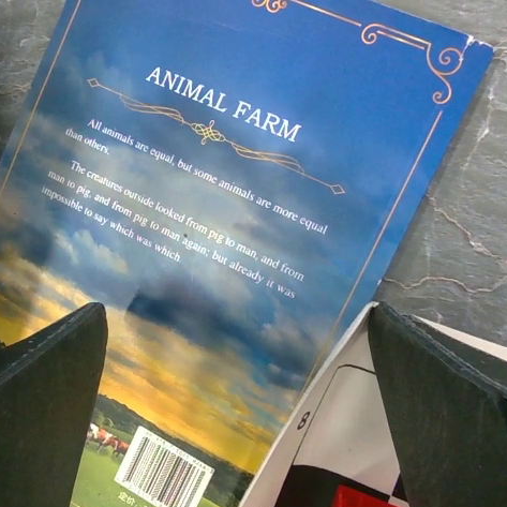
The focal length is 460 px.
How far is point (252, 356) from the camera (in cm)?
16.1
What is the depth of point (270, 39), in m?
0.159
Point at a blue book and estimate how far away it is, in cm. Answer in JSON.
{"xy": [236, 129], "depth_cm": 16.2}
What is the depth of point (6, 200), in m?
0.179
